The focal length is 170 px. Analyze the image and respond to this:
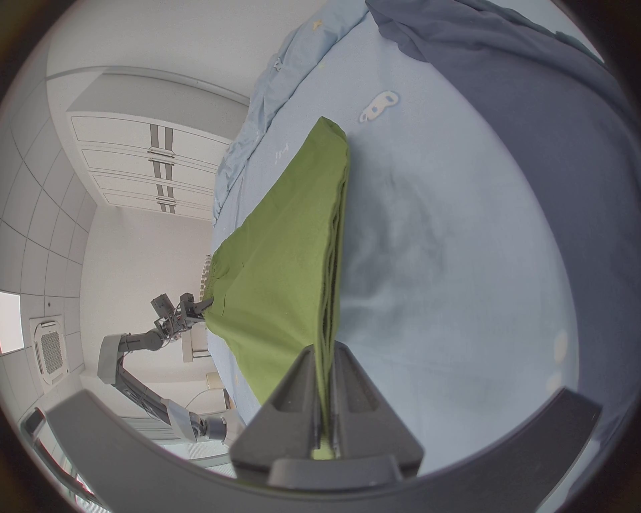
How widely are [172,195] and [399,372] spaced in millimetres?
2356

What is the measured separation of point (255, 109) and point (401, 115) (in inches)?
22.44

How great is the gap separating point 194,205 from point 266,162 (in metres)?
2.029

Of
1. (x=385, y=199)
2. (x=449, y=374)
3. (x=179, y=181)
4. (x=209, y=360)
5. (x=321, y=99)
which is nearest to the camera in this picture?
(x=449, y=374)

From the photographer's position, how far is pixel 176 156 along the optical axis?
1.032 meters

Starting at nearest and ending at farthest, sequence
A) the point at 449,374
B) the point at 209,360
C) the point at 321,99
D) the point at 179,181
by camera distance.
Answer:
1. the point at 449,374
2. the point at 321,99
3. the point at 179,181
4. the point at 209,360

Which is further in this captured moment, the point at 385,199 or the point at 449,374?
the point at 385,199

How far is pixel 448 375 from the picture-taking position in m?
0.078

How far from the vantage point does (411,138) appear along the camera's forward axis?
114 millimetres

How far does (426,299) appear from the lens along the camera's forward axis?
0.099 metres

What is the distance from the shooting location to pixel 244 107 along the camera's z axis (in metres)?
1.122

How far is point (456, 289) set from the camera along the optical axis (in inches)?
3.37

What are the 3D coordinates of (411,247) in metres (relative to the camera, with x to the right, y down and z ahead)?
(0.063, -0.007, 0.112)

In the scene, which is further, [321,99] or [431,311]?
[321,99]

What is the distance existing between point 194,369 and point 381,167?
4.181m

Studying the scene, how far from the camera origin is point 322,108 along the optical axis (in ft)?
0.737

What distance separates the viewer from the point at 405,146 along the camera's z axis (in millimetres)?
119

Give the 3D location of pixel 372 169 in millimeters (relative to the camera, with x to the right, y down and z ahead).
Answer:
(48, -80, 143)

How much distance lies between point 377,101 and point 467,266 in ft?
0.606

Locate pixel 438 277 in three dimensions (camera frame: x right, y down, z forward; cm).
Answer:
(7.4, 1.3, 9.5)

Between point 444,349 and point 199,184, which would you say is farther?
point 199,184

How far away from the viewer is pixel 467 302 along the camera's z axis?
79mm

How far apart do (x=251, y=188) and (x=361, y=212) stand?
0.414 metres
